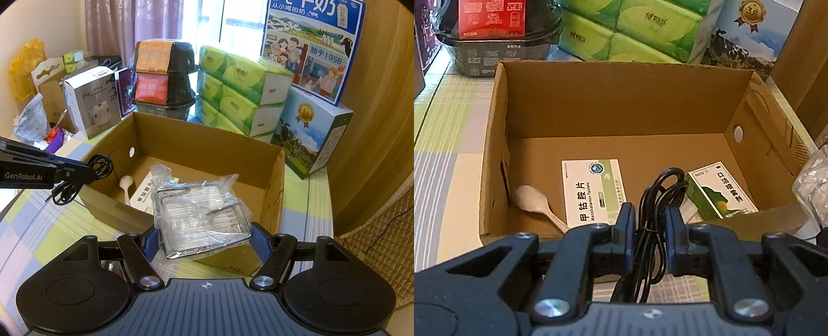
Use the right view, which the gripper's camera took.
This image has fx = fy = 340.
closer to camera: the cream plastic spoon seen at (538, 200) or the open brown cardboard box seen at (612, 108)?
It looks like the cream plastic spoon is nearer.
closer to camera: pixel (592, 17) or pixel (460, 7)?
It looks like pixel (460, 7) is nearer.
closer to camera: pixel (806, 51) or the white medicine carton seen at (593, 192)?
It looks like the white medicine carton seen at (593, 192) is nearer.
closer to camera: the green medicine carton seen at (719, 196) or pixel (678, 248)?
It looks like pixel (678, 248) is nearer.
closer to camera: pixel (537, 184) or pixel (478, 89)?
It looks like pixel (537, 184) is nearer.
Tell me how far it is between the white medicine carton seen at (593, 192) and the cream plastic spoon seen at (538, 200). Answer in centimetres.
About 7 centimetres apart.
